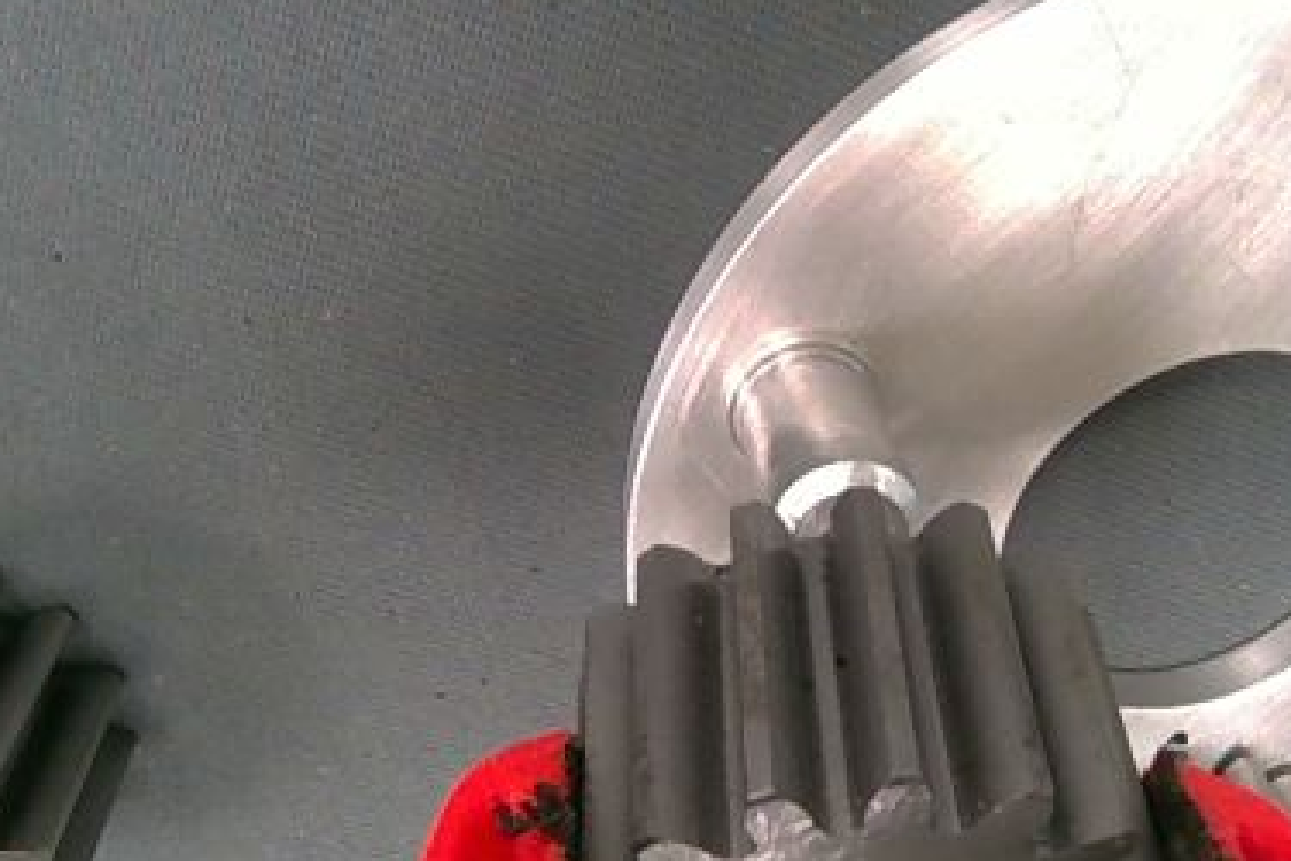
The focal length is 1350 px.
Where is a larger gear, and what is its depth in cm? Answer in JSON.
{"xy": [865, 807], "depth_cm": 8.0}
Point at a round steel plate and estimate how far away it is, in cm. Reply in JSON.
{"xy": [1196, 146], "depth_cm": 13.3}
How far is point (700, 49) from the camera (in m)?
0.130
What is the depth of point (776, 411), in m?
0.135
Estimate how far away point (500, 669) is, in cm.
16.7
